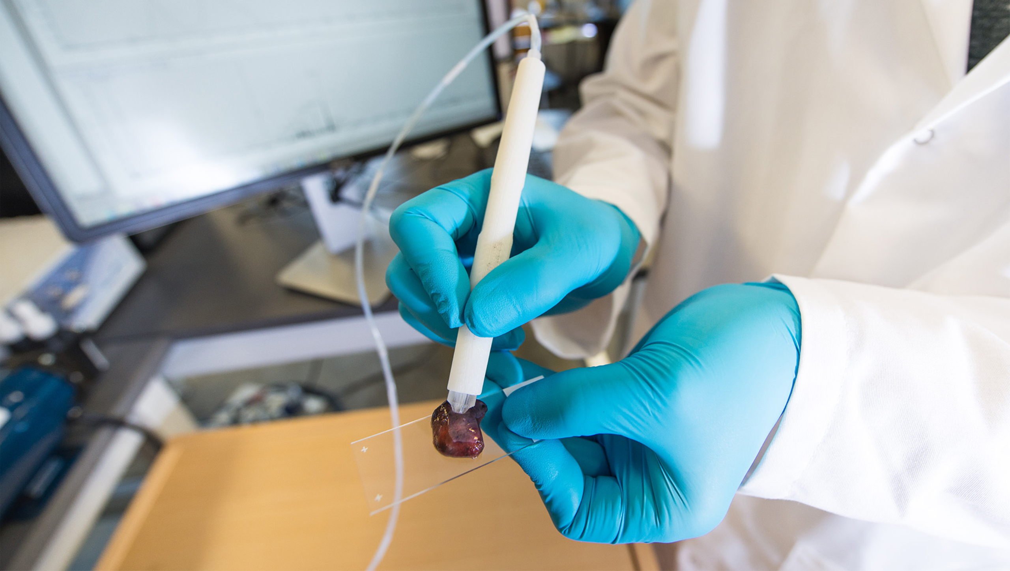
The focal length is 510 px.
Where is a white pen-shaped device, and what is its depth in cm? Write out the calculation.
Pixel: (497, 222)
Endpoints: (457, 410), (533, 53)
Apparent span = sqrt((533 - 457)**2 + (410 - 53)**2) = 365 px
Real span ~ 14.0 cm
Depth = focal length * real span / apparent span = 510 * 14.0 / 365 = 19.6 cm
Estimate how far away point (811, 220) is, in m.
0.26
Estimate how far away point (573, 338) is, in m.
0.32
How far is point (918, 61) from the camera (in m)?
0.23
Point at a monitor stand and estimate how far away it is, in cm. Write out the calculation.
Pixel: (338, 249)
Endpoints: (316, 174), (356, 304)
Apparent span = sqrt((356 - 316)**2 + (304 - 174)**2) = 136 px
Real span ~ 10.7 cm
Depth = focal length * real span / apparent span = 510 * 10.7 / 136 = 40.1 cm
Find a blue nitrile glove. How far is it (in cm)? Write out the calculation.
Pixel: (657, 417)
Endpoints: (538, 487), (799, 336)
Apparent span = sqrt((799 - 538)**2 + (487 - 336)**2) = 302 px
Real span ~ 11.7 cm
Depth = focal length * real span / apparent span = 510 * 11.7 / 302 = 19.8 cm
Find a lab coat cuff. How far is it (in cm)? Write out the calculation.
Pixel: (806, 391)
Endpoints: (780, 496), (830, 290)
Apparent span = sqrt((830 - 780)**2 + (496 - 290)**2) = 212 px
Real span ~ 8.0 cm
Depth = focal length * real span / apparent span = 510 * 8.0 / 212 = 19.2 cm
